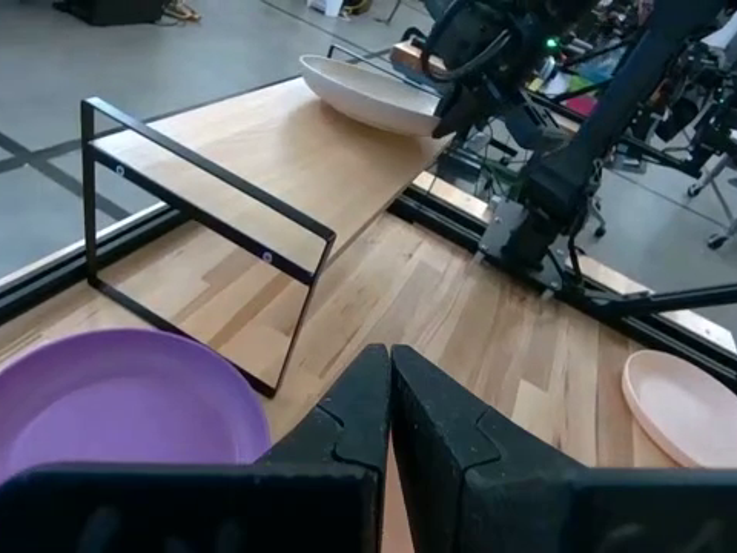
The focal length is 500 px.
3D dist the purple plate at x=85, y=430 to the point at x=596, y=370:
55.2 cm.
closest between the point at x=728, y=344 and the purple plate at x=85, y=430:
The purple plate at x=85, y=430.
Euclidean the point at x=393, y=225–the point at x=728, y=344:
54.3 cm.
the point at x=393, y=225 observed depth:
71.9 cm.
the point at x=621, y=238 observed depth:
313.3 cm.
